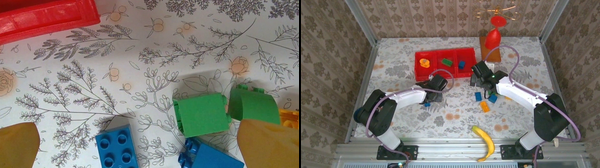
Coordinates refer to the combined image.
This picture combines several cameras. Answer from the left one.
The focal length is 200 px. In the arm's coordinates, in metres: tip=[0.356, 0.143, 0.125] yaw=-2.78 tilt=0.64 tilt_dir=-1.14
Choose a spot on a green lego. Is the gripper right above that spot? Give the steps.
Green lego: at (201, 114)
Going straight down, the gripper lands at: (142, 112)
Error right in the picture ≈ 0.050 m
Error up in the picture ≈ 0.000 m
Picture right, in the arm's axes = (cos(yaw), sin(yaw)) = (cos(-2.78), sin(-2.78)) = (-0.935, -0.354)
Picture up, in the arm's axes = (-sin(yaw), cos(yaw)) = (0.354, -0.935)
Move = error right * picture right + error up * picture up = 0.050 * (-0.935, -0.354) + 0.000 * (0.354, -0.935) = (-0.047, -0.018) m
Target = tip + move = (0.356, 0.143) + (-0.047, -0.018) = (0.309, 0.125) m
Length of the move = sqrt((-0.047)^2 + (-0.018)^2) = 0.050 m
Lined up (within 0.02 m)? 0.050 >= 0.02, so no
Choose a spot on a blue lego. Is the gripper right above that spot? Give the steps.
Blue lego: at (117, 150)
Going straight down, the gripper lands at: (142, 112)
Error right in the picture ≈ -0.022 m
Error up in the picture ≈ -0.031 m
Picture right, in the arm's axes = (cos(yaw), sin(yaw)) = (cos(-2.78), sin(-2.78)) = (-0.935, -0.354)
Picture up, in the arm's axes = (-sin(yaw), cos(yaw)) = (0.354, -0.935)
Move = error right * picture right + error up * picture up = -0.022 * (-0.935, -0.354) + (-0.031) * (0.354, -0.935) = (0.010, 0.037) m
Target = tip + move = (0.356, 0.143) + (0.010, 0.037) = (0.366, 0.180) m
Length of the move = sqrt(0.010^2 + 0.037^2) = 0.038 m
Lined up (within 0.02 m)? 0.038 >= 0.02, so no
